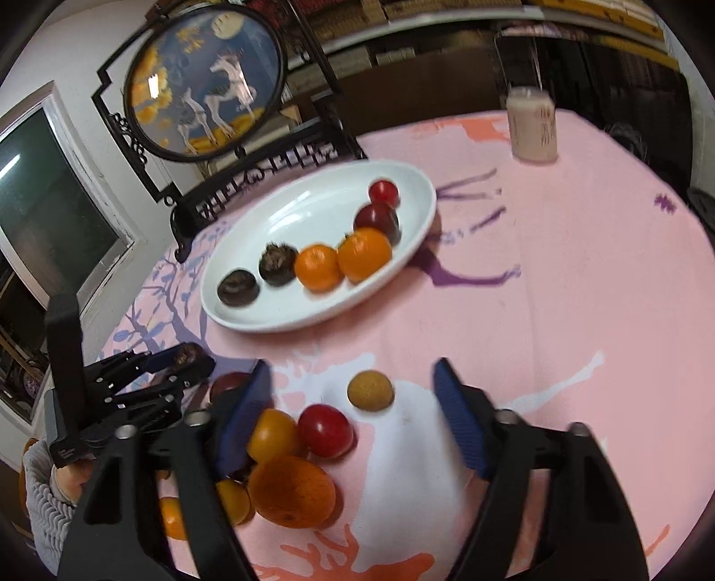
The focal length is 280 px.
> At what distance from the camera does the red tomato at <325, 430> appear? Give it in m. Roughly is fine. Just the number.
0.13
> distance camera the tan longan at <370, 390>
Give it in m. Roughly is fine. Just the number.
0.14
> Distance from the black carved stand at <206, 85> to the tan longan at <370, 390>? Give it in m. Roughly is fine. Just the number.
0.50
> Say the depth of the black carved stand at <206, 85>. Give it in m. Roughly is fine. Just the number.
0.31
> Is pixel <517, 343> nearer to the camera than pixel <464, 491>, or the other way round?
pixel <464, 491>
> How far is the red tomato at <325, 430> to pixel <161, 227>? Give it in m. Roughly is fine. Just the number.
1.44
> Depth to pixel <574, 394>, please. Give it in m. Roughly is fine. Just the number.
0.10
> From the camera's viewpoint, is pixel <161, 227> closer in than pixel <419, 438>? True or false?
false
